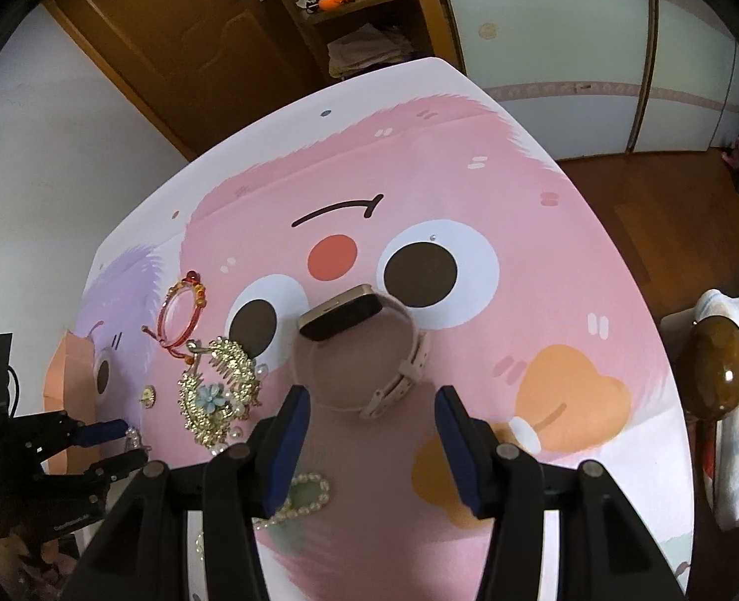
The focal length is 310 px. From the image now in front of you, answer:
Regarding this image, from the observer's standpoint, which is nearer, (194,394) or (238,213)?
(194,394)

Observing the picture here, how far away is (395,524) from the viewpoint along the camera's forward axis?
0.377ft

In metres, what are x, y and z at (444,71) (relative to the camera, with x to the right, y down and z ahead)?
(0.083, -0.260, 0.264)

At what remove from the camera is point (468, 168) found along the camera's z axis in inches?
7.47

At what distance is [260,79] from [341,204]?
1.378 metres

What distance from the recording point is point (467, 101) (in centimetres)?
22.7

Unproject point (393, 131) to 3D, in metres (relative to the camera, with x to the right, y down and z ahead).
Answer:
(0.020, -0.145, 0.232)

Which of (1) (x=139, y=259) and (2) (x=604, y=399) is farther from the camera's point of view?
(1) (x=139, y=259)

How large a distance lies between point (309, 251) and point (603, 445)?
0.677 feet

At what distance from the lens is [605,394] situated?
0.353 feet

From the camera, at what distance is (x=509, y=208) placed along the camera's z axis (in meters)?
0.166

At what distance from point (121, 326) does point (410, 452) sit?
332 mm

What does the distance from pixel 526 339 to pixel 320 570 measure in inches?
6.39

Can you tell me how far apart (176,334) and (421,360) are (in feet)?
0.662

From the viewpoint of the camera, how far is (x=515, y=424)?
11.9 centimetres

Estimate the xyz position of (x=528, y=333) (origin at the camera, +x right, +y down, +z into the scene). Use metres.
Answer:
(0.078, 0.015, 0.134)

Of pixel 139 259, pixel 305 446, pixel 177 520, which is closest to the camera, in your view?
pixel 177 520

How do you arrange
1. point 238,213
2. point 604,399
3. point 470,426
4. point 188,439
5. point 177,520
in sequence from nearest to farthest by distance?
point 177,520 → point 470,426 → point 604,399 → point 188,439 → point 238,213

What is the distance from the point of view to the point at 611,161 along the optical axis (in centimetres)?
89.0

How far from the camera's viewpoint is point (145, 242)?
313 mm

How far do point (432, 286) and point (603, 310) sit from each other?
96 mm

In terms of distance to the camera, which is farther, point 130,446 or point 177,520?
point 130,446

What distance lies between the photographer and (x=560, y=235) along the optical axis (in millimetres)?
148
